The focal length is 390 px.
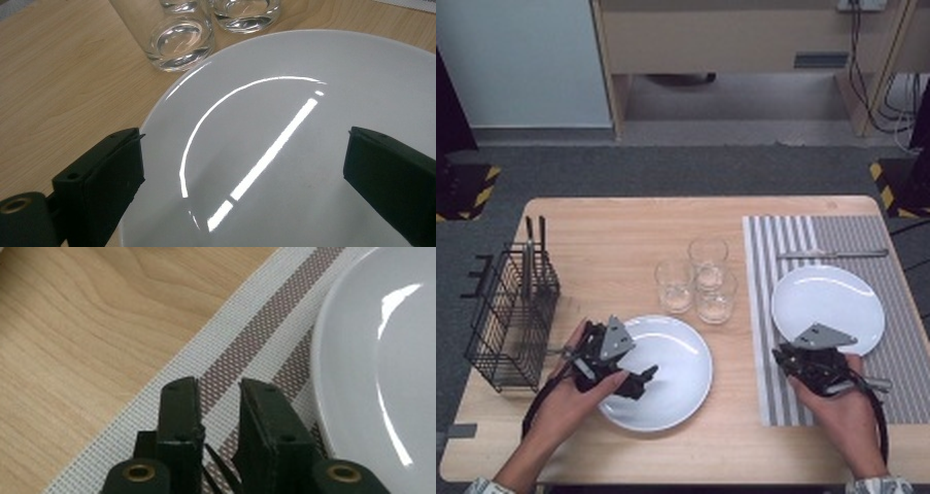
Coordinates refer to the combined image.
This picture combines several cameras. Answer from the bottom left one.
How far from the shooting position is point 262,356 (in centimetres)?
16.3

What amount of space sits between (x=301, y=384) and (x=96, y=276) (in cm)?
10.4

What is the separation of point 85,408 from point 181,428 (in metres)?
0.075

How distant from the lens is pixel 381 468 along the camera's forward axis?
0.135 meters

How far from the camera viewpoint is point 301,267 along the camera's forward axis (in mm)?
196

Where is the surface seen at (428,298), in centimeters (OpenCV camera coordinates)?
(9.3, -3.2, 18.3)

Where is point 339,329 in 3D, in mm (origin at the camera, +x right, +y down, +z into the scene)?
(47, -16, 158)

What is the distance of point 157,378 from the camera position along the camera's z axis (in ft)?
0.498

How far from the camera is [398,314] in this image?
0.175 meters

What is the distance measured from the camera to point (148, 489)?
6.5 centimetres

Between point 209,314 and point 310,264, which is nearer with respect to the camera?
point 209,314

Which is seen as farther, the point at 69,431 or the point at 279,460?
the point at 69,431

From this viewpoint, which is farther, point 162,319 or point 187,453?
point 162,319

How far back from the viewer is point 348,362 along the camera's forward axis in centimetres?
15.4

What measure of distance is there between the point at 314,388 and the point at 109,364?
0.257 ft

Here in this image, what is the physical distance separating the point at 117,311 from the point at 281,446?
0.116 meters

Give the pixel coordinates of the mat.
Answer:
(254, 350)

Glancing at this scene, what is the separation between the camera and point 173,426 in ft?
0.261
